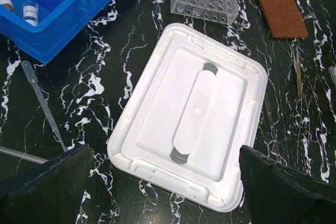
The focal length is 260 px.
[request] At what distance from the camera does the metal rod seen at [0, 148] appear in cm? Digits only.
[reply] 34.0
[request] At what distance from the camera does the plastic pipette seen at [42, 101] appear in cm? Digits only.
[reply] 37.3
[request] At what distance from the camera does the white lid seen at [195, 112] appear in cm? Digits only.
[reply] 43.6
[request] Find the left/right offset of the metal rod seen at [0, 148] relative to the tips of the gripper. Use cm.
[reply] 22.3 left
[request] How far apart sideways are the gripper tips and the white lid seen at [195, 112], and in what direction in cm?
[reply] 5.0 right
